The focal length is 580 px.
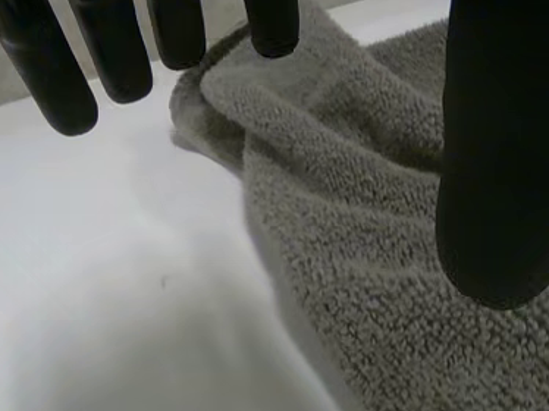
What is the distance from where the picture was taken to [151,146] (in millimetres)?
514

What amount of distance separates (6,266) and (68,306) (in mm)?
70

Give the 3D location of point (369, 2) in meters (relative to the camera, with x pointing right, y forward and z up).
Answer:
(0.133, 0.809, 0.286)

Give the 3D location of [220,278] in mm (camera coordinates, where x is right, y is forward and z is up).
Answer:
(-34, 371, -47)

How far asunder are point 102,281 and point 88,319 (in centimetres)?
3.3

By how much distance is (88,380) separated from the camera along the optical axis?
0.314 meters

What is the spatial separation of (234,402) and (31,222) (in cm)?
23.1

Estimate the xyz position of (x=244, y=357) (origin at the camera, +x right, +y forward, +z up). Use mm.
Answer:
(-17, 323, -85)

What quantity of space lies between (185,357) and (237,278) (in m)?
0.066

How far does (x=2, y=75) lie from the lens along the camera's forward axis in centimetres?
66.8

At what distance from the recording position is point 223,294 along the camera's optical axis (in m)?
0.360

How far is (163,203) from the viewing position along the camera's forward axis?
0.437 m

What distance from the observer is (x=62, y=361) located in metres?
0.324

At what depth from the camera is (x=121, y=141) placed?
0.526 m

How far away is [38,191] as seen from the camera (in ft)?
1.551

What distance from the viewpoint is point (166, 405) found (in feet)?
0.985

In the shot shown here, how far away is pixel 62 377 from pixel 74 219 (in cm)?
14.8
